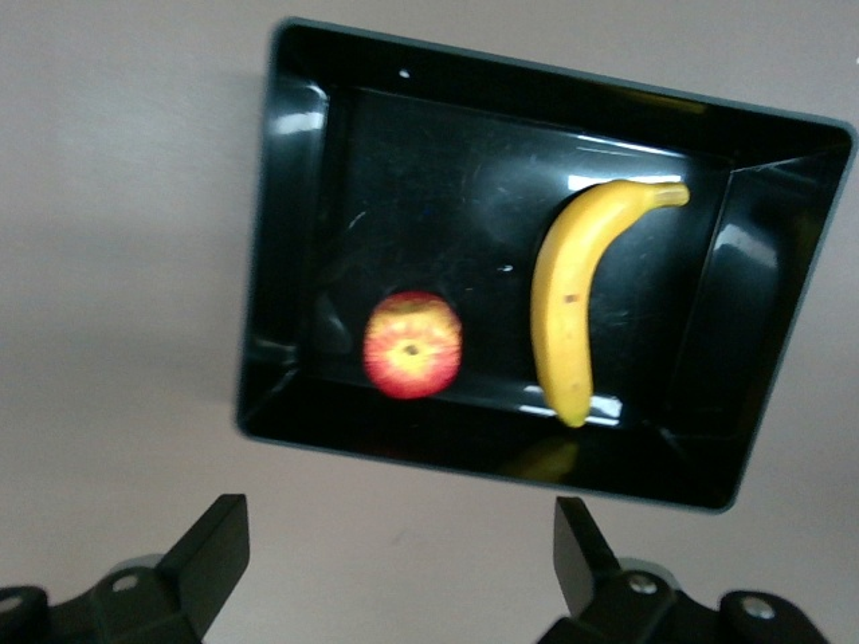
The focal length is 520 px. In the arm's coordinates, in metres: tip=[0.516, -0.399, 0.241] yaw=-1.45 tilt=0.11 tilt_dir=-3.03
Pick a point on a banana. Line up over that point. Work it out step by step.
Banana: at (607, 208)
Going straight down, the gripper lands at: (418, 368)
Error right in the image ≈ 0.127 m
Error up in the image ≈ 0.100 m
Image right, in the arm's axes = (cos(yaw), sin(yaw)) = (cos(-1.45), sin(-1.45)) = (0.121, -0.993)
Image up, in the arm's axes = (-sin(yaw), cos(yaw)) = (0.993, 0.121)
Move = error right * image right + error up * image up = 0.127 * (0.121, -0.993) + 0.100 * (0.993, 0.121) = (0.115, -0.114) m
Goal = tip + move = (0.516, -0.399) + (0.115, -0.114) = (0.631, -0.513) m
Distance to move = sqrt(0.115^2 + (-0.114)^2) = 0.162 m
Lined up before moving (within 0.02 m)? 0.162 >= 0.02, so no
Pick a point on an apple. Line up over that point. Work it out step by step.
Apple: at (412, 334)
Going straight down, the gripper lands at: (418, 368)
Error right in the image ≈ -0.003 m
Error up in the image ≈ 0.023 m
Image right, in the arm's axes = (cos(yaw), sin(yaw)) = (cos(-1.45), sin(-1.45)) = (0.121, -0.993)
Image up, in the arm's axes = (-sin(yaw), cos(yaw)) = (0.993, 0.121)
Move = error right * image right + error up * image up = -0.003 * (0.121, -0.993) + 0.023 * (0.993, 0.121) = (0.022, 0.006) m
Goal = tip + move = (0.516, -0.399) + (0.022, 0.006) = (0.538, -0.393) m
Distance to move = sqrt(0.022^2 + 0.006^2) = 0.023 m
Lined up before moving (within 0.02 m)? 0.023 >= 0.02, so no
